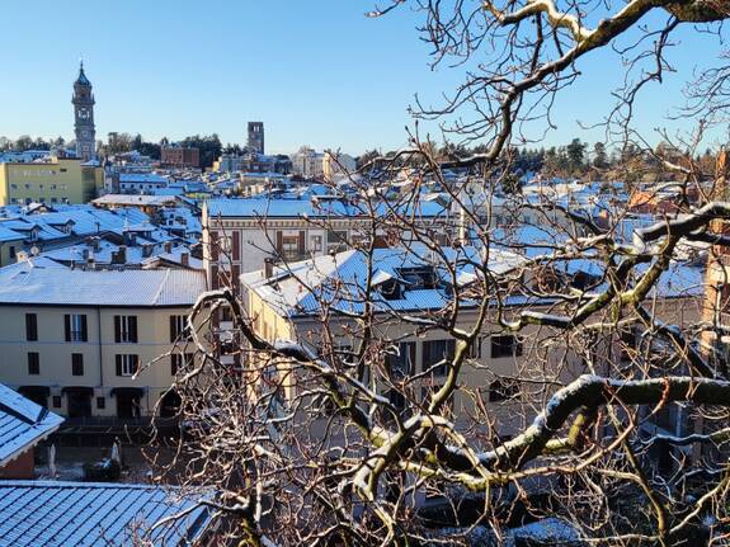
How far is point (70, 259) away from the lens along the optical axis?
35.3 metres

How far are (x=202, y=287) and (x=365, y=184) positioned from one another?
23295 millimetres

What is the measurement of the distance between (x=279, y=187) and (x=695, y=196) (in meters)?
47.6

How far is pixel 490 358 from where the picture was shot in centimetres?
2048

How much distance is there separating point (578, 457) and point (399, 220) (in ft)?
6.41

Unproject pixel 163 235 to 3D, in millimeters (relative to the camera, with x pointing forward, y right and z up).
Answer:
(48138, -13634, 2573)

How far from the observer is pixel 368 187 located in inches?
220

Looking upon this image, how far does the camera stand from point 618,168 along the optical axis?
6416 mm

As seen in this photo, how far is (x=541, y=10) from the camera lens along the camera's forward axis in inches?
221

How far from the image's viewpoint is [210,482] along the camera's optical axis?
6.59 metres

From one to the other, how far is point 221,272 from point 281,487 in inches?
70.0

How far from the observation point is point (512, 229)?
6.48 m

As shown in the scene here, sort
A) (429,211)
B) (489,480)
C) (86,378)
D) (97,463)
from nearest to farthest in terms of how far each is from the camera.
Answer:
(489,480) < (97,463) < (86,378) < (429,211)

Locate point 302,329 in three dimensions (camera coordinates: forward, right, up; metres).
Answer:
(18.63, -1.63, -1.46)

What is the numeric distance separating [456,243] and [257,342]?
5.34 feet

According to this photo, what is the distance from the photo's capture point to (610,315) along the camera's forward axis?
580 cm

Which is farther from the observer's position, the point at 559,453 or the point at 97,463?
the point at 97,463

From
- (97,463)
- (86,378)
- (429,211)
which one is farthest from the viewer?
(429,211)

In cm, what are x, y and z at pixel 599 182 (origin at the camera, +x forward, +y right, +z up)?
(770, 254, 99)

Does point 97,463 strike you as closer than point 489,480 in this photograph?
No

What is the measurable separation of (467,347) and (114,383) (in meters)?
24.4

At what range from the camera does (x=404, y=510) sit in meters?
5.27

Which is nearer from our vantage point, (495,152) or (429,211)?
(495,152)
